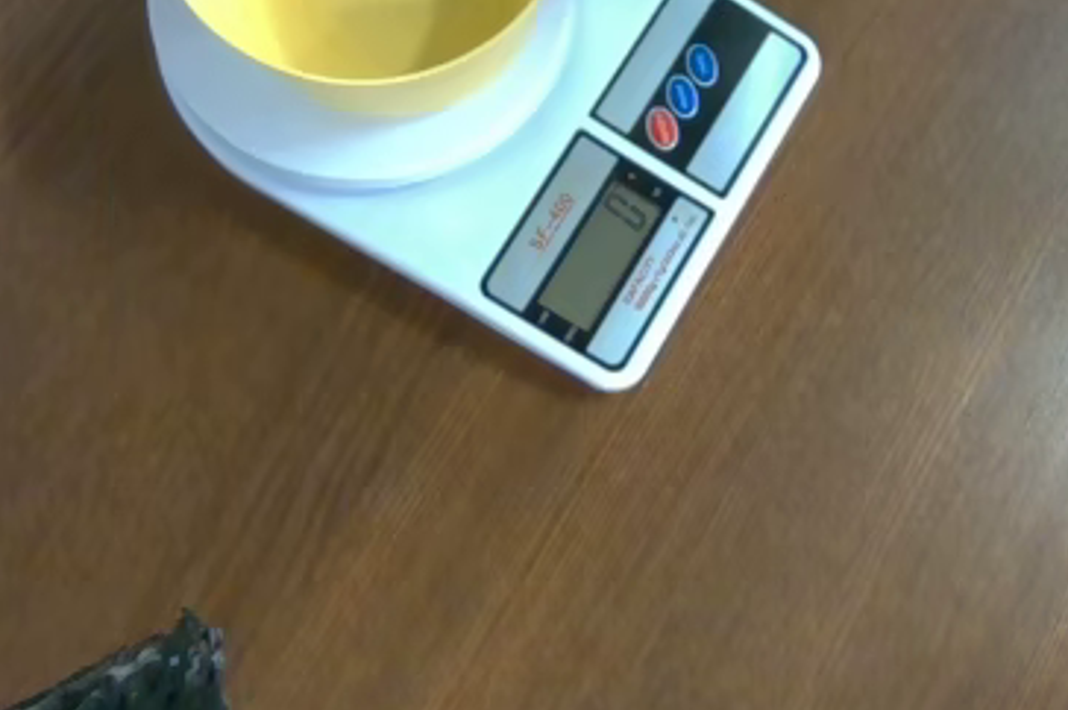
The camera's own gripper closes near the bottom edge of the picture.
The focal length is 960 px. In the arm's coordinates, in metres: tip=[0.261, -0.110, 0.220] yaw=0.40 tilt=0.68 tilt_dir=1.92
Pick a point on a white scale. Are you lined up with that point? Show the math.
White scale: pixel (550, 198)
Spot straight below the gripper: (649, 614)
Gap right in the picture ≈ -0.036 m
Gap up in the picture ≈ 0.138 m
Picture right, in the arm's axes = (cos(yaw), sin(yaw)) = (cos(0.40), sin(0.40)) = (0.921, 0.389)
Picture up, in the arm's axes = (-sin(yaw), cos(yaw)) = (-0.389, 0.921)
Move = gap right · picture right + gap up · picture up = -0.036 · (0.921, 0.389) + 0.138 · (-0.389, 0.921) = (-0.087, 0.113) m
New position = tip + move = (0.261, -0.110) + (-0.087, 0.113) = (0.174, 0.003) m
Distance to move = √((-0.087)² + 0.113²) = 0.143 m
Lined up (within 0.02 m)? 0.143 ≥ 0.02, so no
